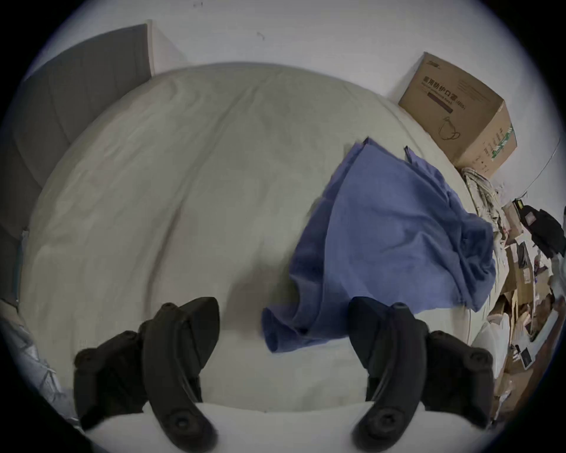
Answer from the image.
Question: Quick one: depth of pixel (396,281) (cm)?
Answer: About 15.7 cm.

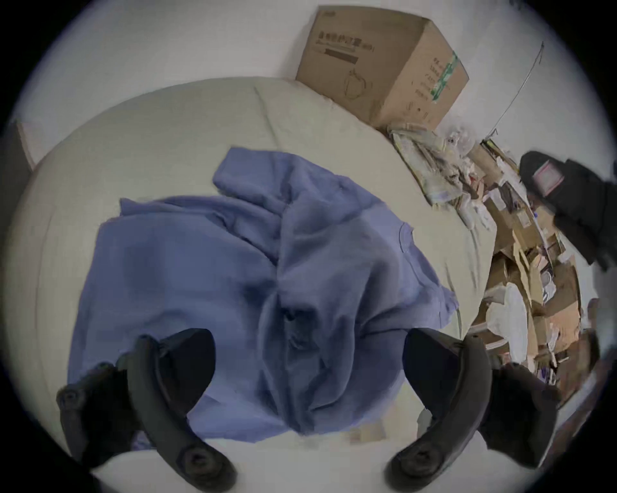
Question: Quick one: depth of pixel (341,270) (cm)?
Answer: About 15.9 cm.

